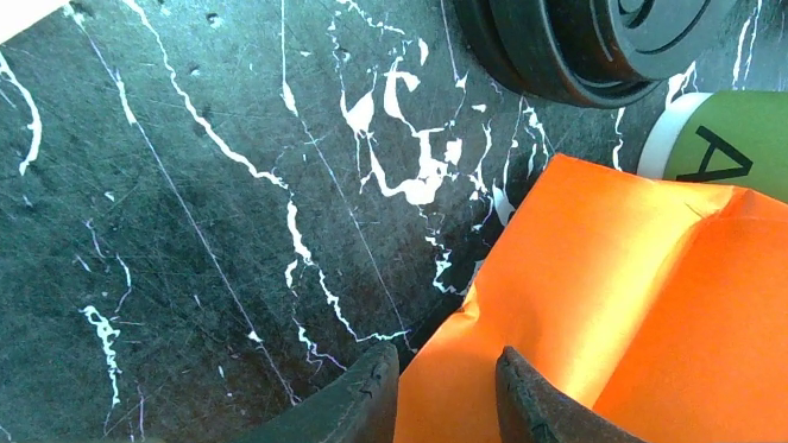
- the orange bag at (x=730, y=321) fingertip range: 3.0 inches
